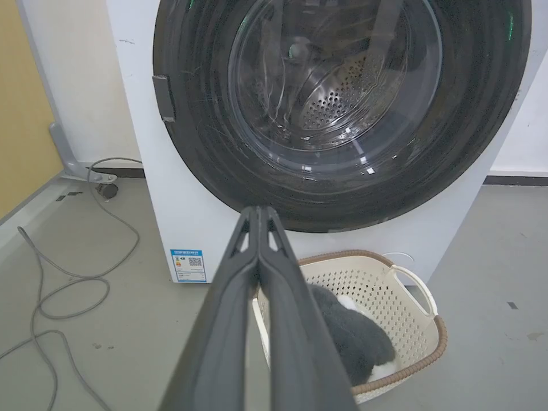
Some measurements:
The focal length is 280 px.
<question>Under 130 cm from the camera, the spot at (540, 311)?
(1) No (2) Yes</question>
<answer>(2) Yes</answer>
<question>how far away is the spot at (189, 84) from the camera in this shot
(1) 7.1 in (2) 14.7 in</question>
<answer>(2) 14.7 in</answer>
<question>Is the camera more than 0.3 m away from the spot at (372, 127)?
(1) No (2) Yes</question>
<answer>(2) Yes</answer>
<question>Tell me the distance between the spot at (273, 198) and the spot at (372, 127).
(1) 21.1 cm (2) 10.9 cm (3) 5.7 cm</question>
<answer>(1) 21.1 cm</answer>
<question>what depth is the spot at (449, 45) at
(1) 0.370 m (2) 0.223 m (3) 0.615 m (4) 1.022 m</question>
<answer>(1) 0.370 m</answer>
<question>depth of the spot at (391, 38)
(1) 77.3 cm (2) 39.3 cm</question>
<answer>(2) 39.3 cm</answer>
